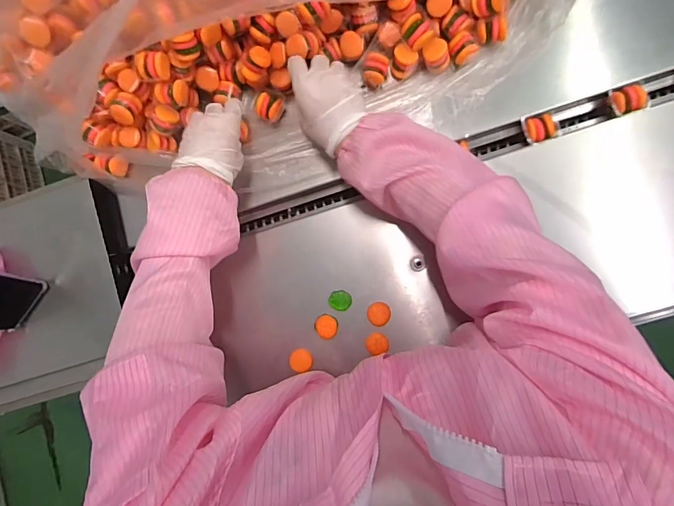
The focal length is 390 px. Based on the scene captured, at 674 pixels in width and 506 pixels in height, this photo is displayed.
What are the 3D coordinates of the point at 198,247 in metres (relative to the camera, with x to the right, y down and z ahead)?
(-0.141, -0.006, 0.398)

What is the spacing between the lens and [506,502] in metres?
0.195

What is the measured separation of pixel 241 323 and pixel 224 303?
0.112 ft

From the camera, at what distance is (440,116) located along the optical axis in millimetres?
495

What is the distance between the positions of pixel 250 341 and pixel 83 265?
0.269 meters

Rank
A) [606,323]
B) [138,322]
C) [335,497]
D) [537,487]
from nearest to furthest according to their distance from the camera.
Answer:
[537,487] → [335,497] → [606,323] → [138,322]

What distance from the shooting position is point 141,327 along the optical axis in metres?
0.362

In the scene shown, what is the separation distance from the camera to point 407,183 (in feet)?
1.297

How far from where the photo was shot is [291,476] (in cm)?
27.2

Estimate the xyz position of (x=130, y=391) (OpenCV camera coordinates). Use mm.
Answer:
(-172, 115, 326)

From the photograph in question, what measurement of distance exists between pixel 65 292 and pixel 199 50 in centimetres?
37.5

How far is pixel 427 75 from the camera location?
49.0cm

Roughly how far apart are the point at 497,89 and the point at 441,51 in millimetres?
81

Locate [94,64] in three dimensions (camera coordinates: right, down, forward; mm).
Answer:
(-220, -171, 356)

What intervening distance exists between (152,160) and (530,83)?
1.596 metres

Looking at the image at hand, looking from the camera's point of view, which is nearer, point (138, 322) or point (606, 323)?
point (606, 323)

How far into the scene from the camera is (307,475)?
0.882ft

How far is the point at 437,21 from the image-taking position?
1.533 ft

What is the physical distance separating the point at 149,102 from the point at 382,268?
361 mm

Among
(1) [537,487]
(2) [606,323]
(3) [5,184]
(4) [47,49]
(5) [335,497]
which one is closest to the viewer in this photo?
(1) [537,487]

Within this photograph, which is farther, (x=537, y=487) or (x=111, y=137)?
(x=111, y=137)

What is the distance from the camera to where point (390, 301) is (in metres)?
0.488

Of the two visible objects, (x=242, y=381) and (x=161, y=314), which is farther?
(x=242, y=381)
